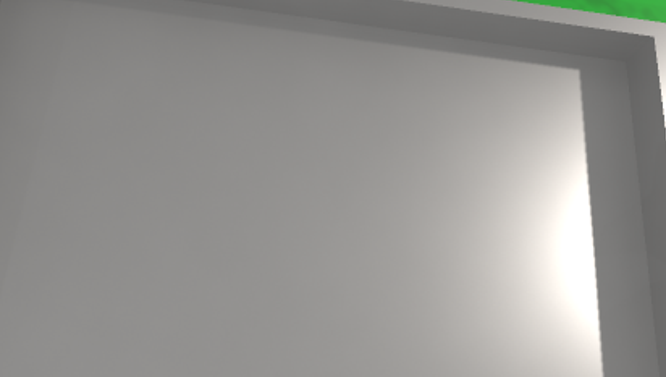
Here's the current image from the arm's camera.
Prompt: Can you tell if the tray at (264, 290) is more than 10 cm away from the camera? (yes/no)
Response: yes

Prompt: Compute the depth of the spot at pixel (346, 211) in camera coordinates.
Response: approx. 17.8 cm

Prompt: Is the spot at pixel (109, 141) in front of the spot at pixel (443, 34), as seen from the camera? (yes/no)
Response: yes

Prompt: Measure the spot at pixel (346, 211) to the tray at (264, 290), straight line.
Response: approx. 3.6 cm

Prompt: How far is the spot at pixel (400, 361) from where the picture was taken?
Response: approx. 16.4 cm

